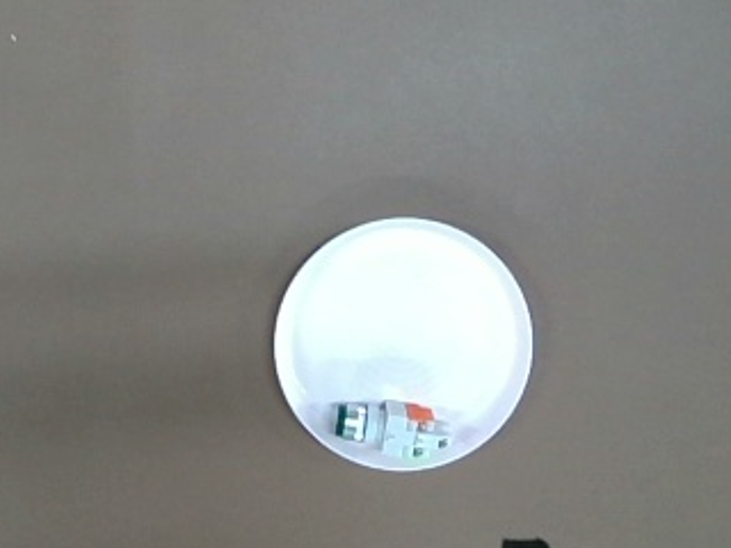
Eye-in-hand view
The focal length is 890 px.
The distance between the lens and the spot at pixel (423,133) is 25.0in.
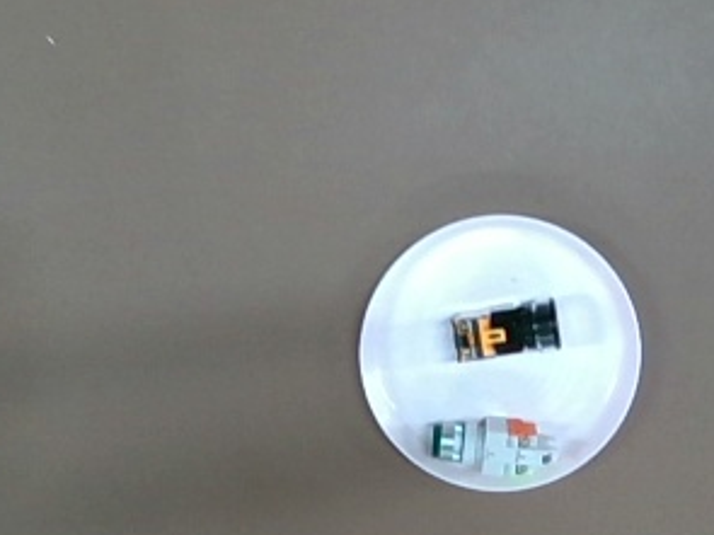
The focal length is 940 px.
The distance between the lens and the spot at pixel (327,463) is 25.4in.
